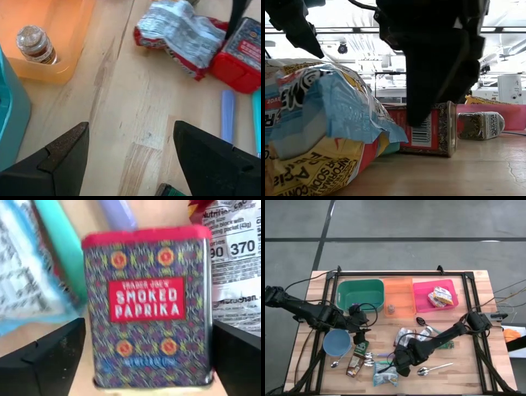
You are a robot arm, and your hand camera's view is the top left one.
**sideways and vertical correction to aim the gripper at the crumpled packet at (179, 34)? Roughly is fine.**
8cm to the right, 4cm up

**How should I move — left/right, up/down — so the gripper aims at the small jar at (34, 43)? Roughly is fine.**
11cm to the left, 3cm up

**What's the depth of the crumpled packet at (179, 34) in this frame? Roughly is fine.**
Around 27cm

